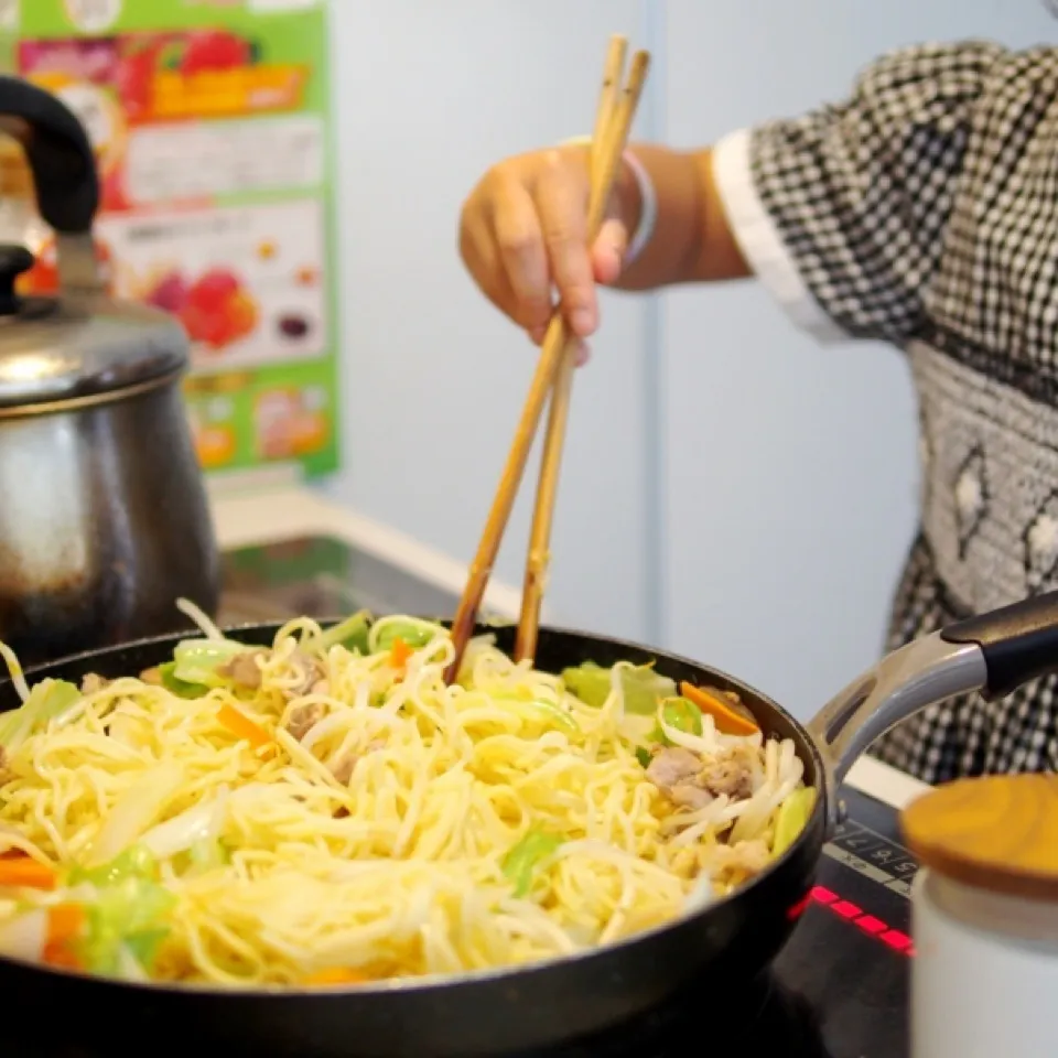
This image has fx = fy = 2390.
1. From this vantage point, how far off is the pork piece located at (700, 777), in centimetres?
82.5
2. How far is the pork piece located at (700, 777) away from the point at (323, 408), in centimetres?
79.8
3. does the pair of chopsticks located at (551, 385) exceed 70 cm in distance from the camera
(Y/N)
Y
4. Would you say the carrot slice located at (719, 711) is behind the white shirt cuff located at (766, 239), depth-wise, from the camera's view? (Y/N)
N
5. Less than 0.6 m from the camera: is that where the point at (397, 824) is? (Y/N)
N
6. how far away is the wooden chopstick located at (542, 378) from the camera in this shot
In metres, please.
0.927
